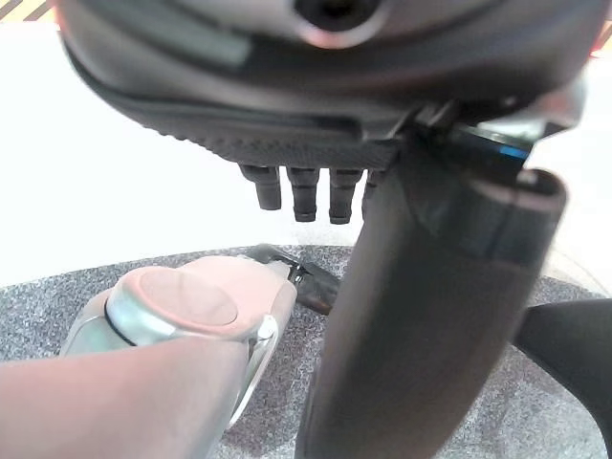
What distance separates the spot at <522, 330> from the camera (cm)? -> 49.4
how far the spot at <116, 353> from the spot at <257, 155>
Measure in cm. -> 9.8
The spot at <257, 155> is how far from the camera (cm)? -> 7.8
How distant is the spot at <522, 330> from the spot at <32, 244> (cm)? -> 82.5
